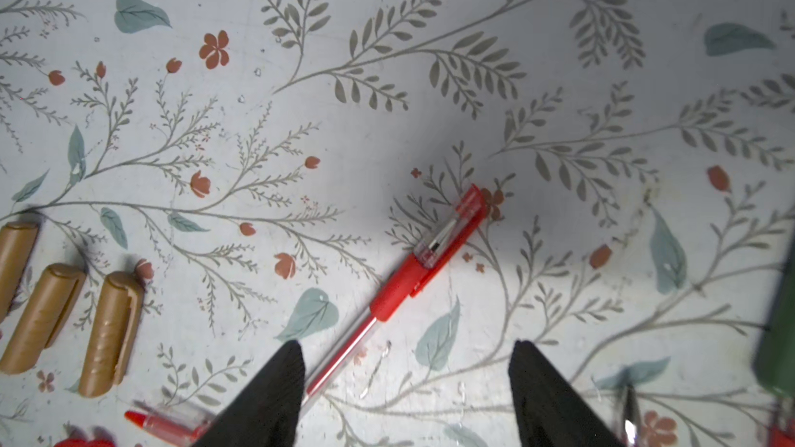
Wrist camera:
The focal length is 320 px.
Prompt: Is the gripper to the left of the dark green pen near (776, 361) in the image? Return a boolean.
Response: true

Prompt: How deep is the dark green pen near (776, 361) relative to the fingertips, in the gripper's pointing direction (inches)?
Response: 0.6

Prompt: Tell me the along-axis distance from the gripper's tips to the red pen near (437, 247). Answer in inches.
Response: 1.7

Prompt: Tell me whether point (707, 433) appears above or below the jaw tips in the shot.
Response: below

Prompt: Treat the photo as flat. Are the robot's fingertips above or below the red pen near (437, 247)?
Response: below

